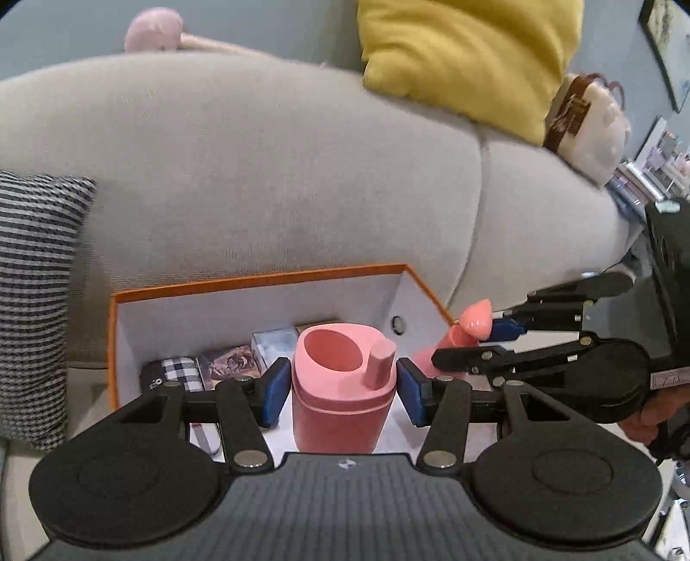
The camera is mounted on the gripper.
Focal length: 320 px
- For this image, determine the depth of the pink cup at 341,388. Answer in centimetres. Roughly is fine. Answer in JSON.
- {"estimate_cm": 12}
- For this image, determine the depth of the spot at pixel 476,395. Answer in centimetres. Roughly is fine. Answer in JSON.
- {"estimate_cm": 9}
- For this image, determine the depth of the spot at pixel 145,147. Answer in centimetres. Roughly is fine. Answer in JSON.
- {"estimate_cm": 21}
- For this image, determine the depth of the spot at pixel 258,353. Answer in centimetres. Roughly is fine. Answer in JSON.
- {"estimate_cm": 28}
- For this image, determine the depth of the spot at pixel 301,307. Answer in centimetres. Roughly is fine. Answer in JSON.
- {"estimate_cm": 30}
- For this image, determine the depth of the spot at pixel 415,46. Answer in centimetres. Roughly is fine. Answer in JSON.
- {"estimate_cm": 28}
